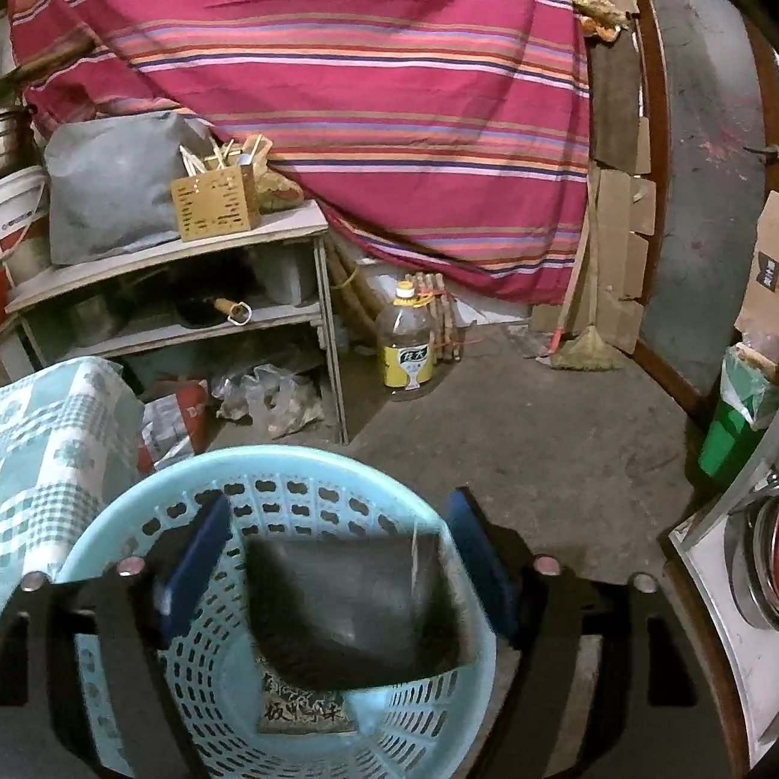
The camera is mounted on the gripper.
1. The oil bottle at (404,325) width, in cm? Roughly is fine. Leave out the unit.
15
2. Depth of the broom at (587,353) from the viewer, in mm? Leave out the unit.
1102
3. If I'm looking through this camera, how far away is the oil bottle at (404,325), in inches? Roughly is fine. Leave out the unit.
38
